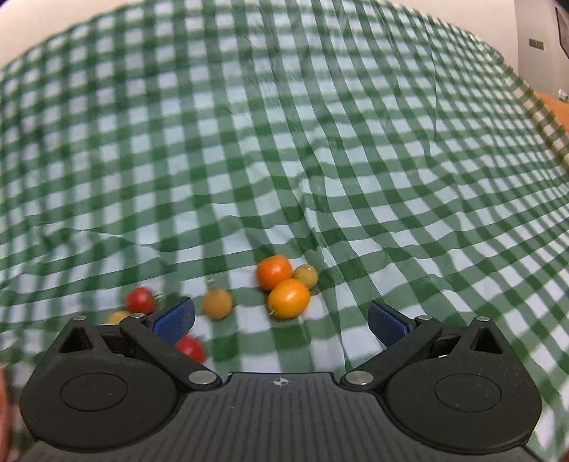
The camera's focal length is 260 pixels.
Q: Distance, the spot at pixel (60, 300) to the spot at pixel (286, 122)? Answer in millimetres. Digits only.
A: 454
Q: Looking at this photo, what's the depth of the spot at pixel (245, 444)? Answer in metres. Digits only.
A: 0.036
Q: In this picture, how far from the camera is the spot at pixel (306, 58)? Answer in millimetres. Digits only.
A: 444
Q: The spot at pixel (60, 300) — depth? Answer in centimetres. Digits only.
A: 25.4
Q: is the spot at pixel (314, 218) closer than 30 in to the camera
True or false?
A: true
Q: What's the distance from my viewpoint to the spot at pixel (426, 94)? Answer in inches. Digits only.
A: 18.2
